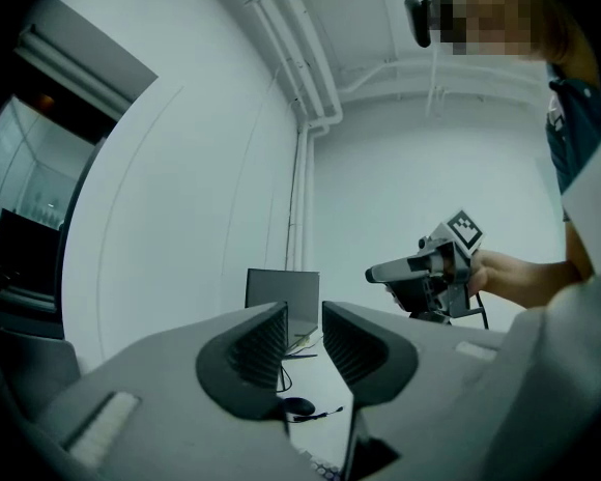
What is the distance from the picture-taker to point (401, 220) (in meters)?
1.20

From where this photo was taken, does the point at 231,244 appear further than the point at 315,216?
No

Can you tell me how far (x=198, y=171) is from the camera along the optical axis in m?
0.52

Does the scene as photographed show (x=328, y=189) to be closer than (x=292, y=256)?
No

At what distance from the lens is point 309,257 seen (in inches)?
50.28

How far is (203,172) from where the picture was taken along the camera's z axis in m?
0.55

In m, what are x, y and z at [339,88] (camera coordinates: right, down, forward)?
(0.400, -1.634, 1.223)

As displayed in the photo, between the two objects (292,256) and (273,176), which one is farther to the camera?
(292,256)

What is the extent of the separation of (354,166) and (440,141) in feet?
3.58

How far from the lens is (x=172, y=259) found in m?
0.44

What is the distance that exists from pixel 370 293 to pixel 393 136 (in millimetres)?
1690

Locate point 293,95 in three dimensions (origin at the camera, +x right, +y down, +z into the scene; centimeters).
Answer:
(-8.7, -143.0, 119.6)

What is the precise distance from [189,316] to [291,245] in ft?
2.61

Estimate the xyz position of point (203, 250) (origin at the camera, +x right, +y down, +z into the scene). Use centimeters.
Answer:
(-37.3, 4.1, 55.6)

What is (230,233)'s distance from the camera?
68.7cm

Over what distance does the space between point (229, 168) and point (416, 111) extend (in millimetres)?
2347

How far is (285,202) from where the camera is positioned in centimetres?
116.3

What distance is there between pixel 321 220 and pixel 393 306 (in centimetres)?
96.8

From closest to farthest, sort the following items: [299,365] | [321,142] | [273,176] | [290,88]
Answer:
1. [299,365]
2. [273,176]
3. [290,88]
4. [321,142]

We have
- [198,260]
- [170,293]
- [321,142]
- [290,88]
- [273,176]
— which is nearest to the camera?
[170,293]

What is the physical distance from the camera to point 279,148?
1.09 metres

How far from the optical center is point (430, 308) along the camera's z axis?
0.20 meters

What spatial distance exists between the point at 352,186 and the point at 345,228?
0.44 m
